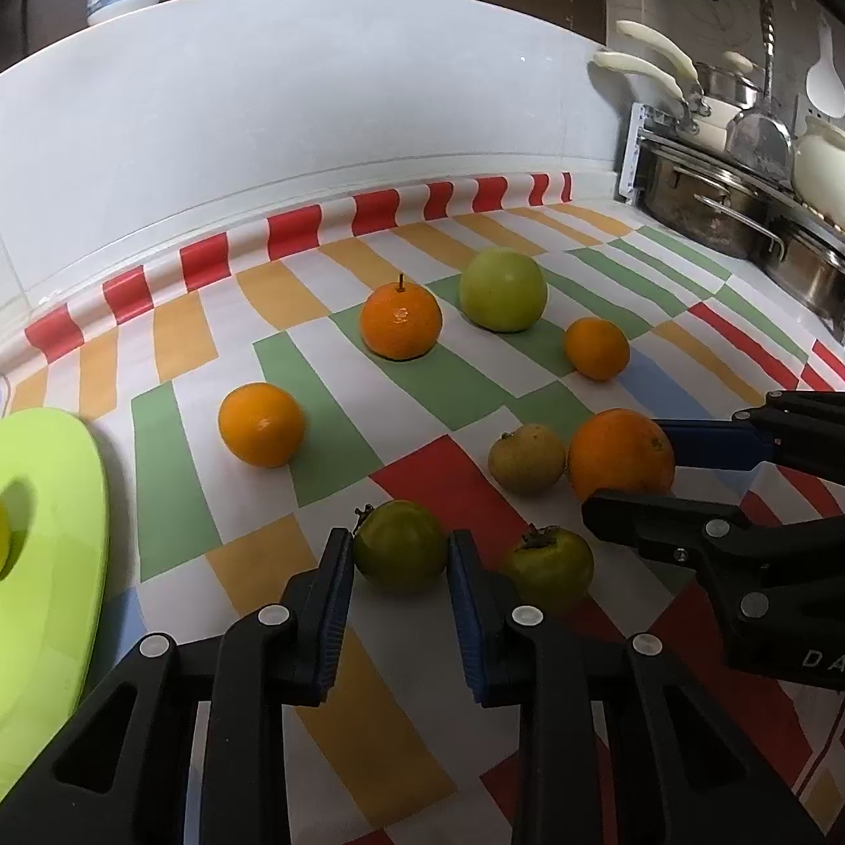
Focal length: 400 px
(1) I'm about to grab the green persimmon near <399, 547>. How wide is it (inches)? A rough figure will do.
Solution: 1in
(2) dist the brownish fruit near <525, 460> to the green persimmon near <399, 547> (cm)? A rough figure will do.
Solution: 5cm
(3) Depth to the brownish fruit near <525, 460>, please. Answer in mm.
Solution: 133mm
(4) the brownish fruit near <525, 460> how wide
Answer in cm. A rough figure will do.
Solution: 3cm
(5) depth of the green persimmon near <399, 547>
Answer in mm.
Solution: 109mm
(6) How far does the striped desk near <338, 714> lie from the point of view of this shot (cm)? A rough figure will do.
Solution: 10cm
